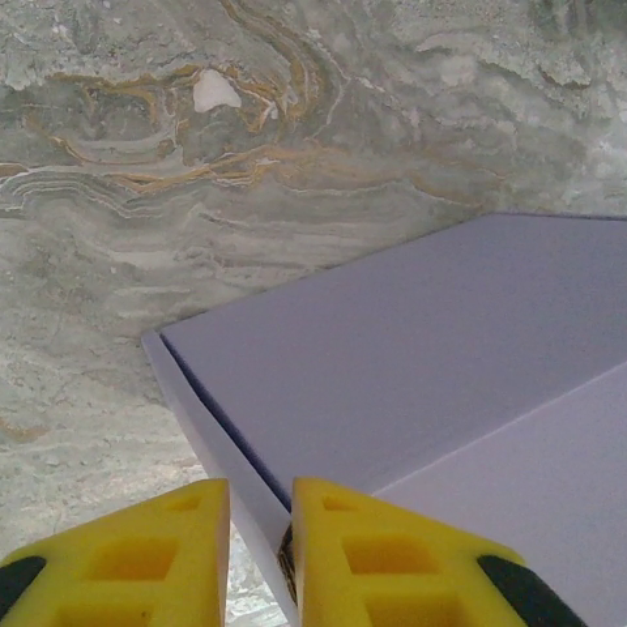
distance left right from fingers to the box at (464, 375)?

5.6 cm to the right

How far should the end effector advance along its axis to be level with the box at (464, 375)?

Approx. 5.1 cm

